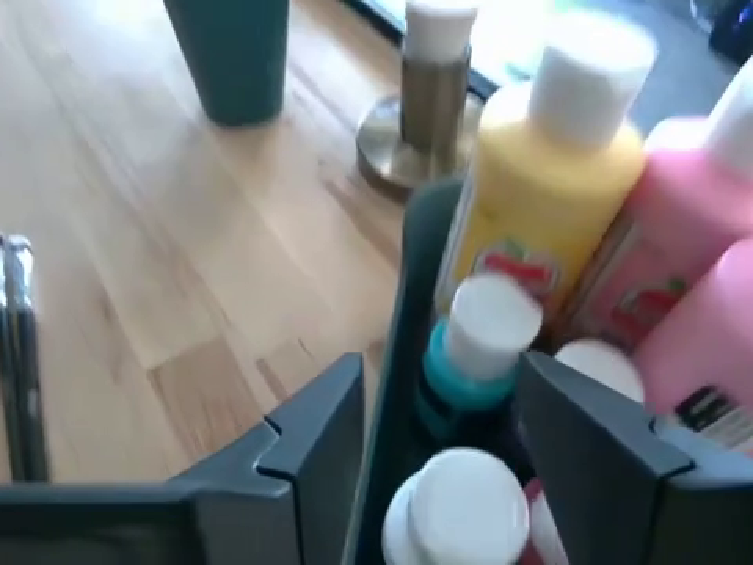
**Question:** Imagine someone sliding the dark cup @ (229, 30) over to the yellow bottle @ (557, 159). Right or left, in the image?
A. right
B. left
**Answer:** A

**Question:** In image coordinates, must the dark cup @ (229, 30) move up or down to reach the yellow bottle @ (557, 159)?
A. up
B. down
**Answer:** B

**Question:** If a person carried the dark cup @ (229, 30) to the yellow bottle @ (557, 159), would they be moving it farther from the camera or closer to the camera?
A. closer
B. farther
**Answer:** A

